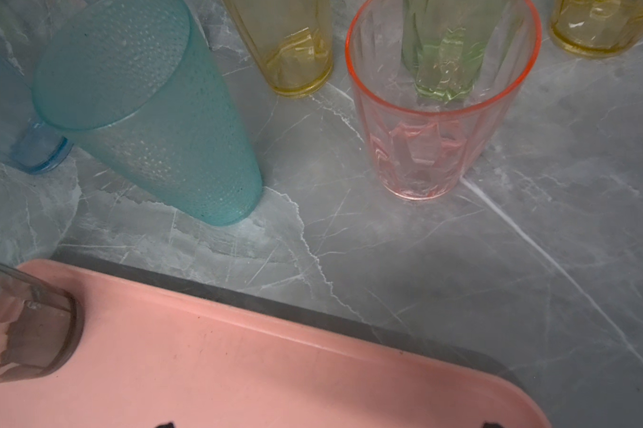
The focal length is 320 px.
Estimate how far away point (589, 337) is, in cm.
17.6
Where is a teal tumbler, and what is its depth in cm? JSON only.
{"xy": [131, 119], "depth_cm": 12.9}
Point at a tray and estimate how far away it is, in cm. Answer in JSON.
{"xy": [327, 427], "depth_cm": 18.3}
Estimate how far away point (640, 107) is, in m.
0.21
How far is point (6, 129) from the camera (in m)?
0.25
